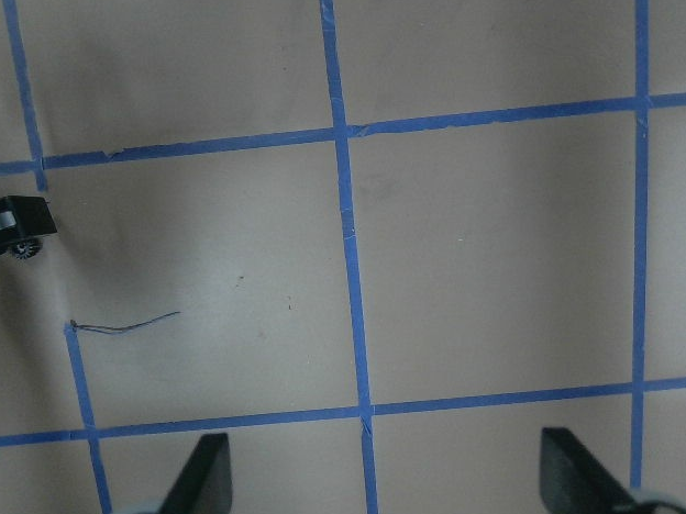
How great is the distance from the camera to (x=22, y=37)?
0.395 metres

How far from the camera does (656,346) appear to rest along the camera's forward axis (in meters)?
0.437

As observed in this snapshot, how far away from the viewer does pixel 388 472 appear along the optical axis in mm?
463

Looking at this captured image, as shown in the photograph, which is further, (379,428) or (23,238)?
(379,428)

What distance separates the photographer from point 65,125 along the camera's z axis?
408 millimetres

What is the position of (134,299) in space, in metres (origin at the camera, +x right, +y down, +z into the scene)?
(-0.177, 0.036, 0.435)

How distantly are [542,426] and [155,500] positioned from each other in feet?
1.180

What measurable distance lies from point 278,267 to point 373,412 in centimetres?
15.5

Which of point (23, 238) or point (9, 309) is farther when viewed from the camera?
point (9, 309)

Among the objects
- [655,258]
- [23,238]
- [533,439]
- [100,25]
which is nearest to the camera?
[23,238]

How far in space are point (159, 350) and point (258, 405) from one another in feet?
0.324

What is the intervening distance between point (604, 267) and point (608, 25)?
0.192m

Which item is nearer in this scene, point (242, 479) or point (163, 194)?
point (163, 194)

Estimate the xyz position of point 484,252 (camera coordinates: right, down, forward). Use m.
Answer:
(0.118, -0.004, 0.423)

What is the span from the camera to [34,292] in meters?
0.434

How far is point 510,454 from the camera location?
45.8 centimetres

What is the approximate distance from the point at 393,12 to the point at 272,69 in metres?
0.103

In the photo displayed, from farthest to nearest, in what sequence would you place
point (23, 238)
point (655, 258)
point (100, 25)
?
1. point (655, 258)
2. point (100, 25)
3. point (23, 238)

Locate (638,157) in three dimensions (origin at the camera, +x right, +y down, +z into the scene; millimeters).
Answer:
(239, -80, 407)

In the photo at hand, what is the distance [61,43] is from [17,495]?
405 millimetres

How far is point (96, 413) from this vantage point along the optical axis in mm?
455

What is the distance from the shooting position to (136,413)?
45.5cm

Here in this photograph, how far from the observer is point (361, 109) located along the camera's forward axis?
403mm
